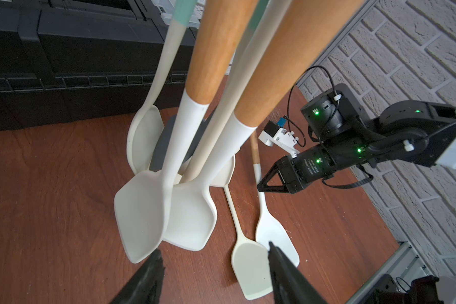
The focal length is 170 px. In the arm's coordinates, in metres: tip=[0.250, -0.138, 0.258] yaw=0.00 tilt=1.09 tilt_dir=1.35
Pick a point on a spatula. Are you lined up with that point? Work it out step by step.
Spatula: pixel (143, 198)
Spot straight below the gripper: (161, 269)
Gap right in the picture ≈ -0.048 m
Gap up in the picture ≈ 0.065 m
Picture right, in the arm's axes = (cos(yaw), sin(yaw)) = (cos(0.00), sin(0.00)) = (1.000, 0.000)
Picture up, in the arm's axes = (-sin(yaw), cos(yaw)) = (0.000, 1.000)
Move = gap right × picture right + gap up × picture up = -0.048 × (1.000, 0.000) + 0.065 × (0.000, 1.000) = (-0.048, 0.065) m
New position = tip + move = (0.250, -0.138) + (-0.048, 0.065) = (0.202, -0.073) m
Distance to move = √((-0.048)² + 0.065²) = 0.081 m
Lined up (within 0.02 m)? 0.081 ≥ 0.02, so no
